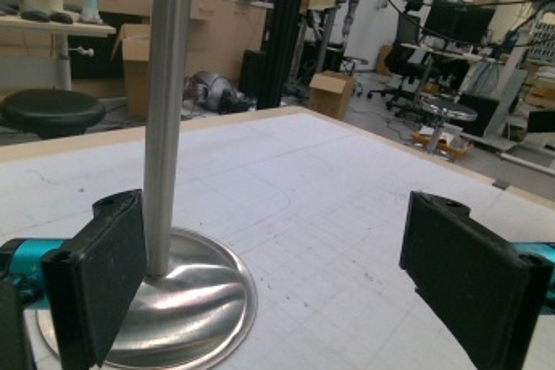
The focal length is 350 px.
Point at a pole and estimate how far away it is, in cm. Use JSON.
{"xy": [165, 138], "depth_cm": 19.2}
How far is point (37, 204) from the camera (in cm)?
31.8
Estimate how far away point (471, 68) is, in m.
3.41
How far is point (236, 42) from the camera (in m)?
3.23
